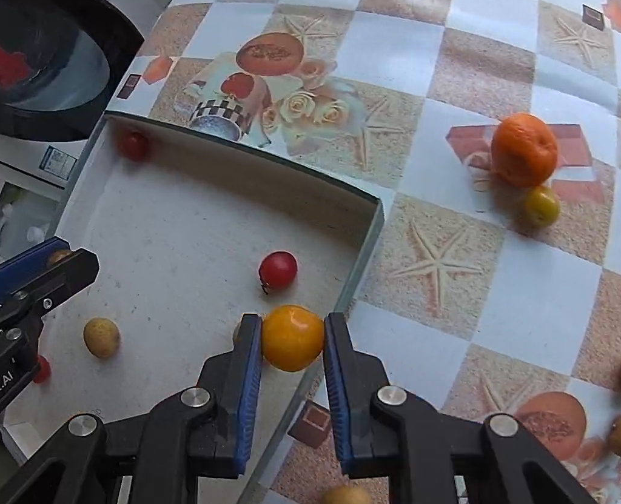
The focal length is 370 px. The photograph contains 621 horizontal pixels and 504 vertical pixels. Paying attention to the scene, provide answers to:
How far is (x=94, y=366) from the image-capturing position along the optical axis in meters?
0.230

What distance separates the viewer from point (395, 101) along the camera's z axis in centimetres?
21.2

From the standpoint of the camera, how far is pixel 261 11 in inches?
9.97

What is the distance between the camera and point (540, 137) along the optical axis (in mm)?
157

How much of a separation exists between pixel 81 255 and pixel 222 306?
8.7cm

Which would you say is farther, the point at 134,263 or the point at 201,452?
the point at 134,263

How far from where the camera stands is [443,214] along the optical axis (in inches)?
7.70

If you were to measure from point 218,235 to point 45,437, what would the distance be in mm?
246

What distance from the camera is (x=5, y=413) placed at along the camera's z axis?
0.220 meters

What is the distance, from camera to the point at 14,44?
376mm

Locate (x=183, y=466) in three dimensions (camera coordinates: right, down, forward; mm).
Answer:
(-22, 38, 55)

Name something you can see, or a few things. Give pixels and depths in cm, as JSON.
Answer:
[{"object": "glossy orange-yellow round fruit", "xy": [293, 338], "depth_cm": 10.9}]

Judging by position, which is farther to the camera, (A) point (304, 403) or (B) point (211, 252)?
(B) point (211, 252)

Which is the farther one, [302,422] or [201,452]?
[302,422]

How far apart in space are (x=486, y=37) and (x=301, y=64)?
0.132 metres

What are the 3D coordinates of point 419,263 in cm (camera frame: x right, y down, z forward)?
(5.9, 0.6, 19.5)

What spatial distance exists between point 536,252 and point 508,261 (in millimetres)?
18

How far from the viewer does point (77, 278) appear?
15.6cm
